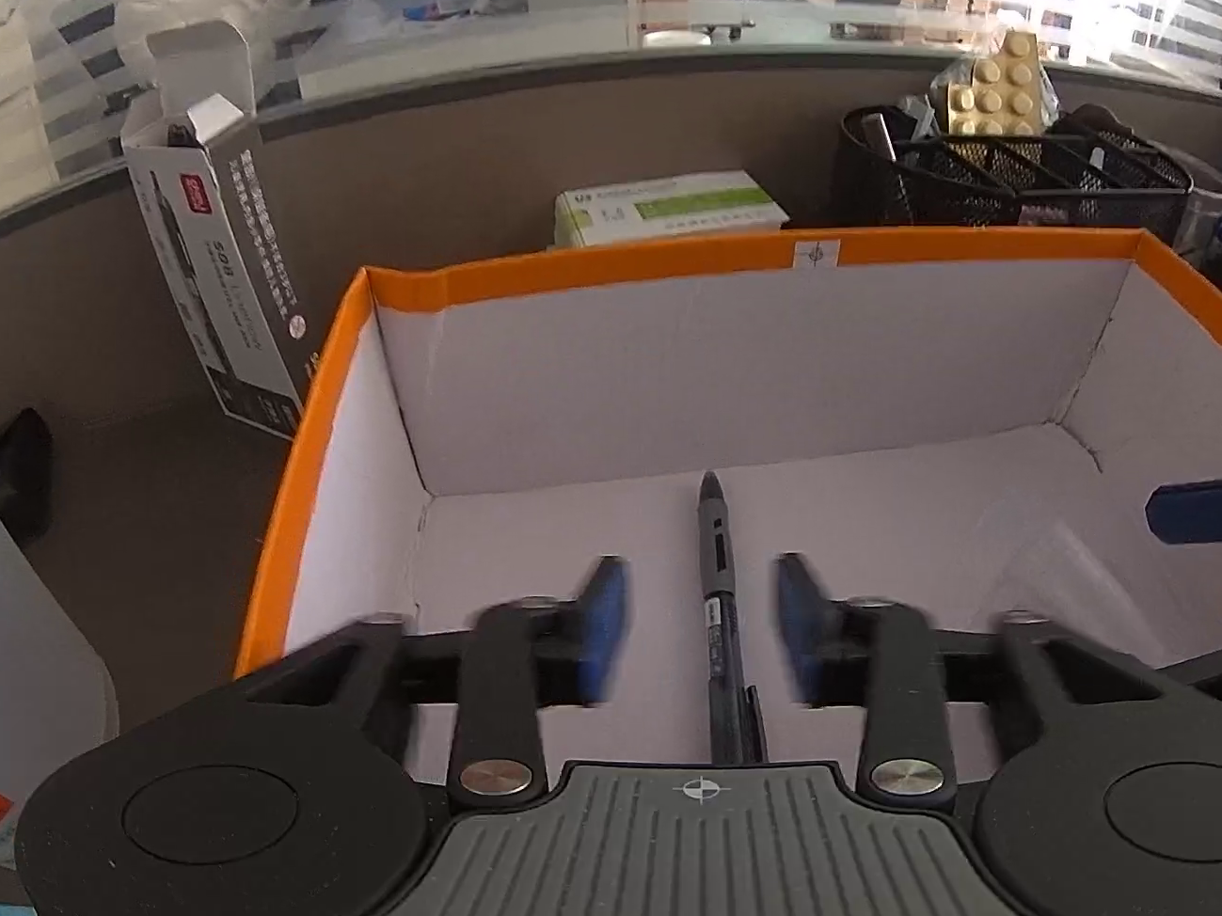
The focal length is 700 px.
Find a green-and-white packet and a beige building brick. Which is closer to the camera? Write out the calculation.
Green-and-white packet: at (671, 214), depth ≈ 29.7 cm
Beige building brick: at (995, 97), depth ≈ 33.1 cm
Compare the depths: 29.7 < 33.1
Closer to the camera: green-and-white packet
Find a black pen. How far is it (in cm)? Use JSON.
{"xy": [718, 581], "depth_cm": 22.4}
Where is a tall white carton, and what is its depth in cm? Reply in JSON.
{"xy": [214, 280], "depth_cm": 21.8}
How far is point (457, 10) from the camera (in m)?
0.247
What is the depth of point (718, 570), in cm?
22.8
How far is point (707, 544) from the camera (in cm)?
23.7
